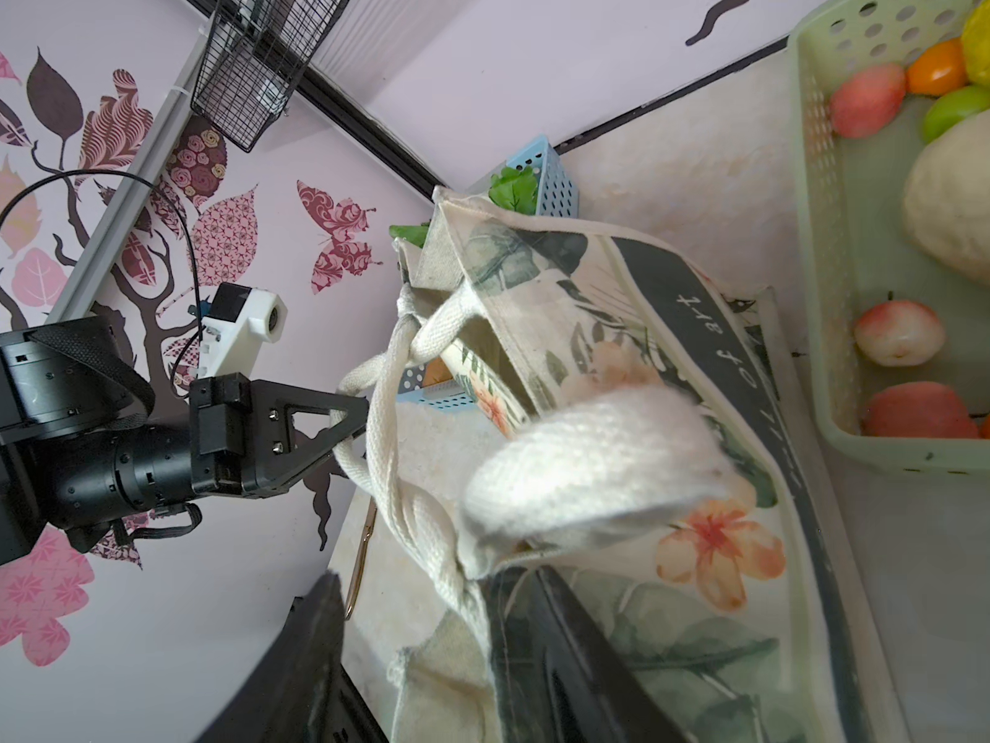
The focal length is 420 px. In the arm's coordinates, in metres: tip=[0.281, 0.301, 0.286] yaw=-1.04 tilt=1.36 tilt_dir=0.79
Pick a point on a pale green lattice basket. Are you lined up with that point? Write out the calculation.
Pale green lattice basket: pixel (822, 257)
Going straight down, the gripper lands at: (811, 696)
Gap right in the image ≈ 0.122 m
Gap up in the image ≈ 0.171 m
Image right, in the arm's axes = (cos(yaw), sin(yaw)) = (cos(-1.04), sin(-1.04)) = (0.506, -0.862)
Image up, in the arm's axes = (-sin(yaw), cos(yaw)) = (0.862, 0.506)
Move = gap right × image right + gap up × image up = 0.122 × (0.506, -0.862) + 0.171 × (0.862, 0.506) = (0.209, -0.019) m
New position = tip + move = (0.281, 0.301) + (0.209, -0.019) = (0.490, 0.282) m
Length of the move = √(0.209² + (-0.019)²) = 0.210 m
Lined up (within 0.02 m)? 0.210 ≥ 0.02, so no
